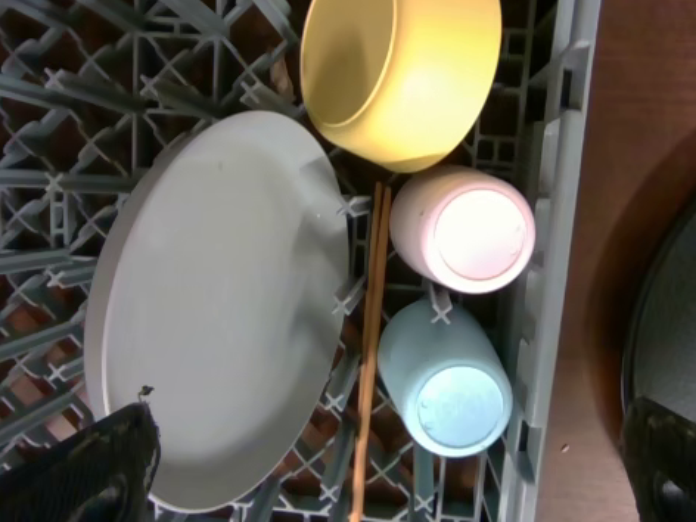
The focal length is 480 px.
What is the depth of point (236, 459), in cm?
23.7
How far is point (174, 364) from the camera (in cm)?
20.8
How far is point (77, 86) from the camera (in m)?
0.27
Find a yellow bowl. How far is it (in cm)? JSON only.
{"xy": [400, 65], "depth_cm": 20.6}
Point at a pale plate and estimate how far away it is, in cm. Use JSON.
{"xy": [217, 301], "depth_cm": 23.3}
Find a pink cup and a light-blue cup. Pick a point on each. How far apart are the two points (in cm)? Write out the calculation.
Pink cup: at (466, 235), depth ≈ 23.0 cm
Light-blue cup: at (444, 382), depth ≈ 23.9 cm
Difference in the image plane ≈ 7.4 cm
Depth difference = 23.9 − 23.0 = 0.9 cm
Total distance = √(difference in the image plane² + depth difference²) = √(7.4² + 0.9²) = 7.5 cm
